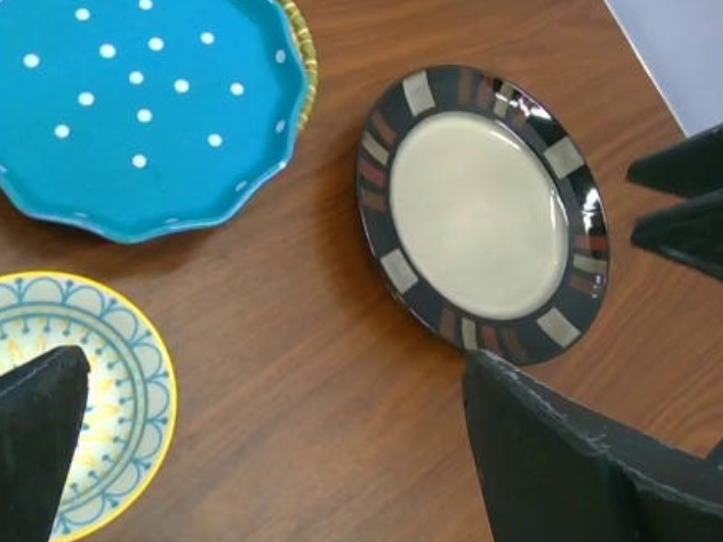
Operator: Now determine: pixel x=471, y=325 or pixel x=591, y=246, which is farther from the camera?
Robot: Pixel x=591, y=246
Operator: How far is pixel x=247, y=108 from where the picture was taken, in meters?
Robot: 0.373 m
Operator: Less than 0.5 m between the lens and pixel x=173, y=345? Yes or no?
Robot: Yes
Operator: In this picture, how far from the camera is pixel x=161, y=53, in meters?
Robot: 0.362 m
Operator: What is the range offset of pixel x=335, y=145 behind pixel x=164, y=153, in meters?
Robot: 0.109 m
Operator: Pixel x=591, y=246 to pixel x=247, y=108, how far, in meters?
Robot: 0.287 m
